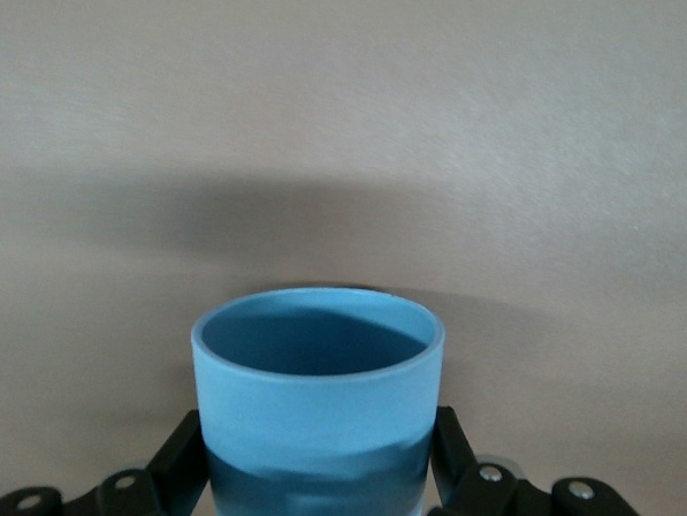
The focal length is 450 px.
What's the depth of the spot at (x=196, y=361) in this frame? -> Depth: 0.129 m.
Say the depth of the spot at (x=191, y=153). -> 0.185 m, roughly.
If I'm looking through this camera, how far away is the spot at (x=257, y=315)? -> 0.169 m or so.
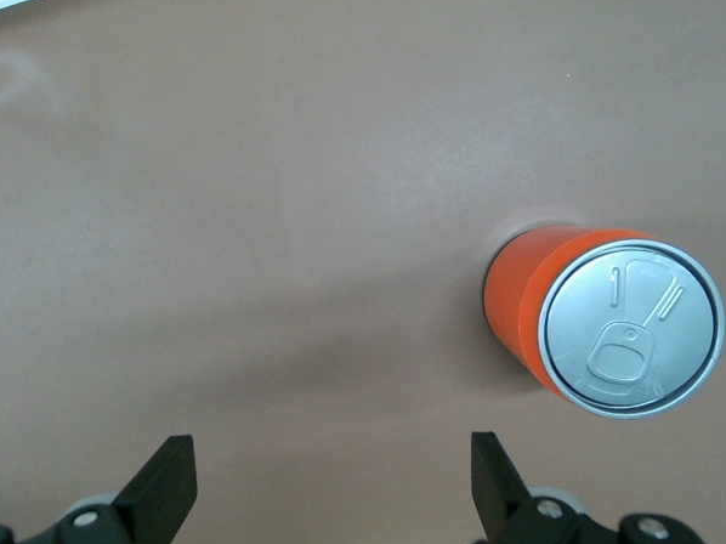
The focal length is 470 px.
What's the depth of the spot at (x=543, y=511) in this frame? -> Depth: 0.103 m.
Say the depth of the spot at (x=191, y=283). -> 0.649 m, roughly.
If I'm looking through this camera, how far away is the spot at (x=594, y=197)? -> 0.604 m or so.
